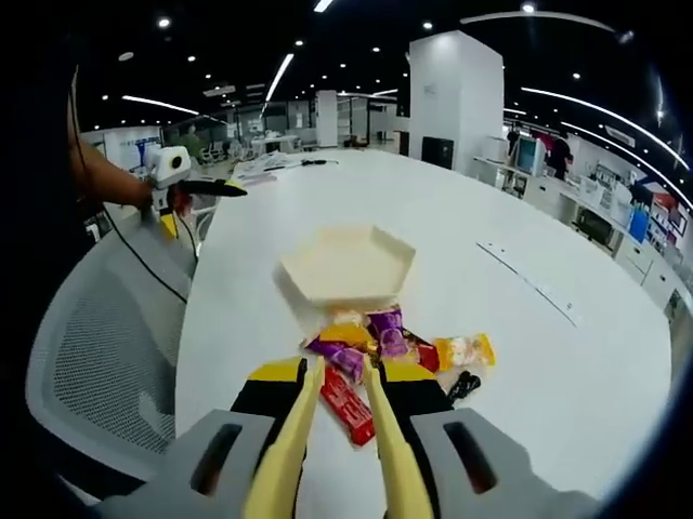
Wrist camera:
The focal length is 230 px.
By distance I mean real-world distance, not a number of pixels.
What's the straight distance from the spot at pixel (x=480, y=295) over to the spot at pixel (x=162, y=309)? About 50.1 cm.
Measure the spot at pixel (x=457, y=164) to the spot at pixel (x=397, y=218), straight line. About 259.4 cm.
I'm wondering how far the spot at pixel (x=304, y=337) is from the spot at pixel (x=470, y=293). About 25.5 cm.
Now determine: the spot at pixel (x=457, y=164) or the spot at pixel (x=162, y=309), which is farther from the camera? The spot at pixel (x=457, y=164).
